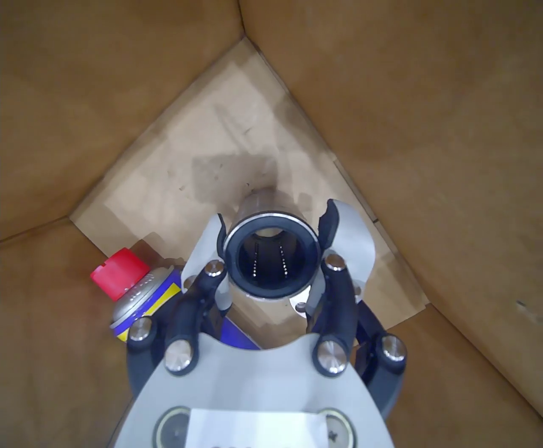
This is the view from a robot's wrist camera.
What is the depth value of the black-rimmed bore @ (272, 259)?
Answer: 0.132m
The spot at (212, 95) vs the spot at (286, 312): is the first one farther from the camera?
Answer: nope
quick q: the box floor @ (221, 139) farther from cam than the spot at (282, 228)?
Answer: yep
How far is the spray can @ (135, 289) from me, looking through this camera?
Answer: 0.146m
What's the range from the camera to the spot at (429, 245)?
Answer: 0.105m
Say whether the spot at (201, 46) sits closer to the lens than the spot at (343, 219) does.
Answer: nope
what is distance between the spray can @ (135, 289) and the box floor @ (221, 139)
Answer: 0.128m
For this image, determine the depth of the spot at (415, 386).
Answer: 0.149m
